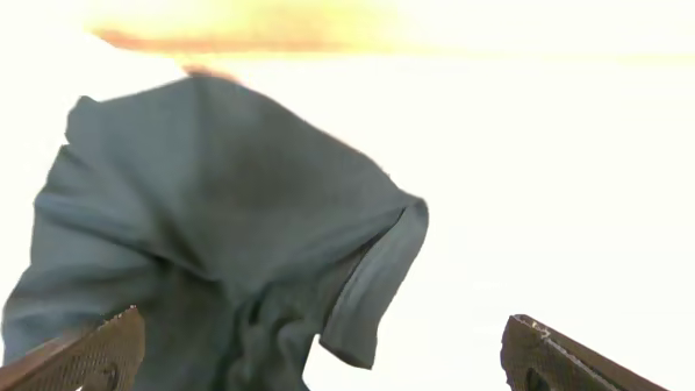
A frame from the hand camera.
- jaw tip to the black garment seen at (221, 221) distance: 11.4 cm
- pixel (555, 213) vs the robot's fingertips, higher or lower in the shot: higher
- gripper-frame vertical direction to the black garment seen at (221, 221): down
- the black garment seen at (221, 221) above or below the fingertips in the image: above
